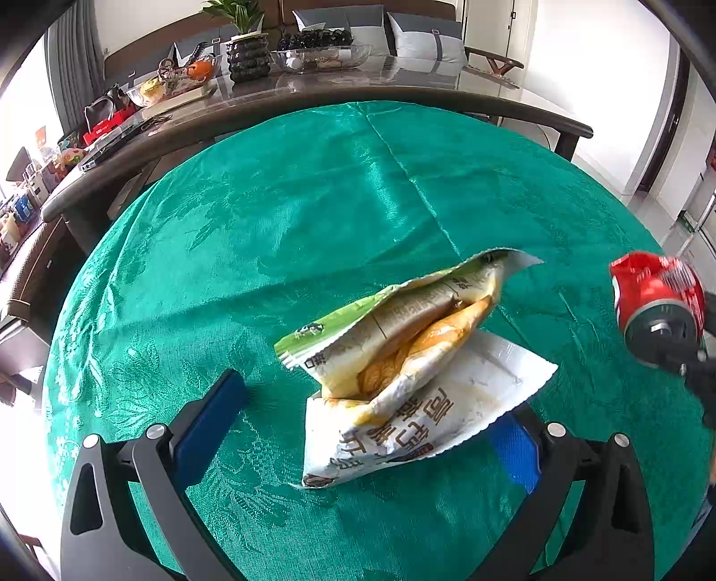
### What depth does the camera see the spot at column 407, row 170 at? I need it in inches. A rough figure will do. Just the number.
8

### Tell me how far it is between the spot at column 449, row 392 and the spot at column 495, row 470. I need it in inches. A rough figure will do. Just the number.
2

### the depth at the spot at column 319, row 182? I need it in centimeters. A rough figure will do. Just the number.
20

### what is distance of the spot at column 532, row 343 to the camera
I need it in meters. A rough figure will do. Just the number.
0.12

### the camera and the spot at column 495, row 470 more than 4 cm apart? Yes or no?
yes

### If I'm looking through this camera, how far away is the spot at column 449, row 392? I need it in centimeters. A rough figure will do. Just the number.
7

